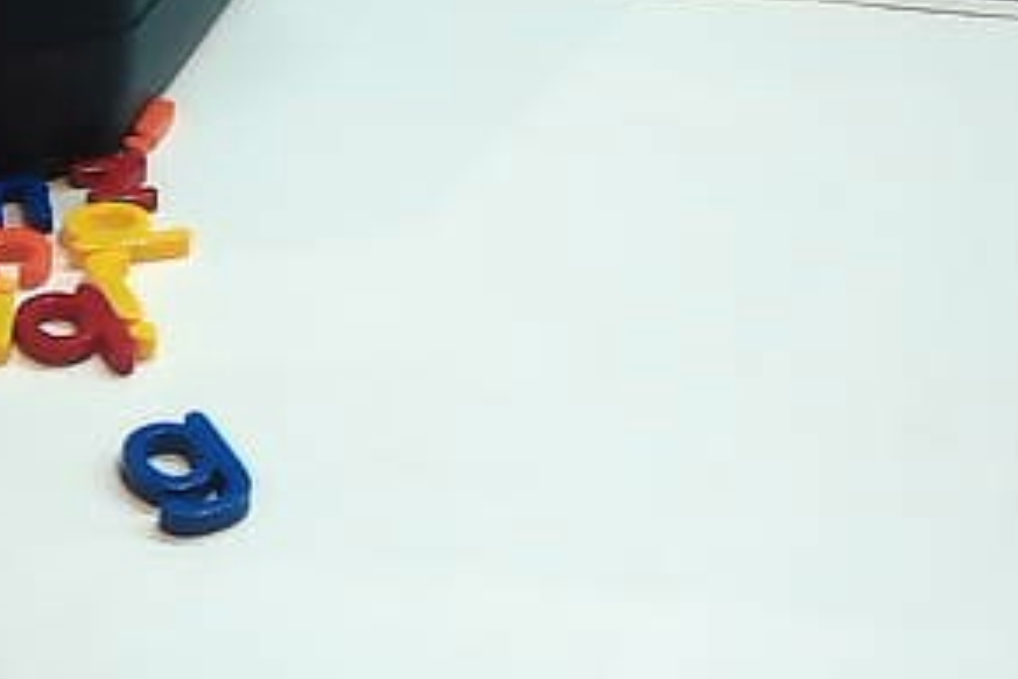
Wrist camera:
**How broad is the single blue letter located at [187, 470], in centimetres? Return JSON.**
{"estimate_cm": 2.3}

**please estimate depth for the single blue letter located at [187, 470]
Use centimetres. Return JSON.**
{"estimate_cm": 34.4}

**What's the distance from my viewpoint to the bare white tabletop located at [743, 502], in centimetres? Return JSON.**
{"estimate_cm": 34.8}

